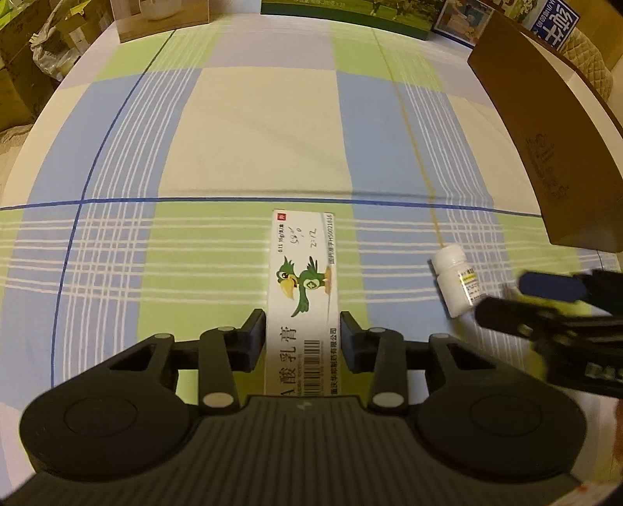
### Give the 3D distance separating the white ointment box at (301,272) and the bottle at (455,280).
0.104 metres

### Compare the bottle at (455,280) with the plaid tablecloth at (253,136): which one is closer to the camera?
the bottle

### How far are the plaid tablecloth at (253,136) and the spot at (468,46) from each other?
0.498 metres

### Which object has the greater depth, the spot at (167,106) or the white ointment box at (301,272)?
the spot at (167,106)

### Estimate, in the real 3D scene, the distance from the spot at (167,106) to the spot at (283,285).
0.210 metres

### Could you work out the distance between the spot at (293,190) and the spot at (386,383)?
0.164 metres

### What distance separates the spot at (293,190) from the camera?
0.210 metres

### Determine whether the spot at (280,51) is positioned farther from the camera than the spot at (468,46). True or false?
false

